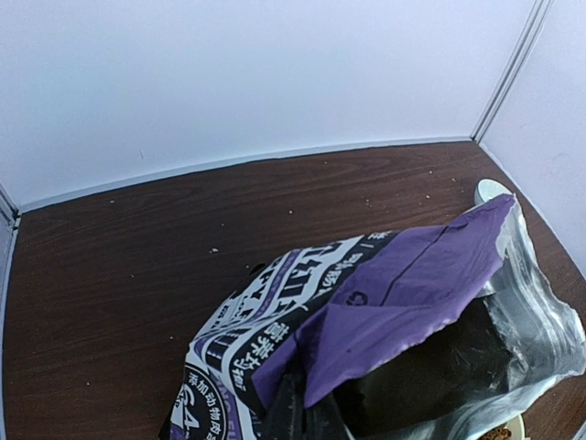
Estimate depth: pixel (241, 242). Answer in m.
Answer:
0.448 m.
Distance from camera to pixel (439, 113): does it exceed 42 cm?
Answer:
Yep.
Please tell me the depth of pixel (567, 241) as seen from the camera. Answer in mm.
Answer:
597 mm.
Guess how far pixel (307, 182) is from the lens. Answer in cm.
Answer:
54.6 cm.
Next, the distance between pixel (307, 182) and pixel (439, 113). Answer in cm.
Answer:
41.4 cm.
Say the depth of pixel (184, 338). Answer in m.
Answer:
0.348 m.
